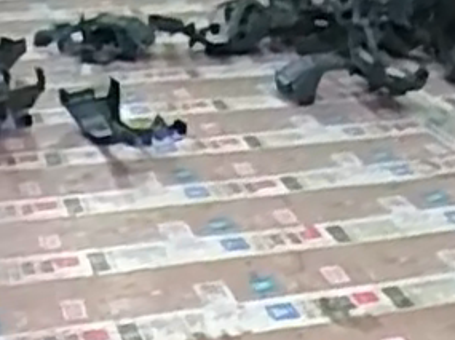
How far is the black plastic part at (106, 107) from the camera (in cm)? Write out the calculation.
Endpoints: (74, 121), (185, 122)
True size ≈ 10.5 cm
Apparent size = √((185 − 74)² + (122 − 121)²) = 111 px
Focal length ≈ 1030 px
Depth = focal length × true size ÷ apparent size = 1030 × 10.5 ÷ 111 = 97.4 cm
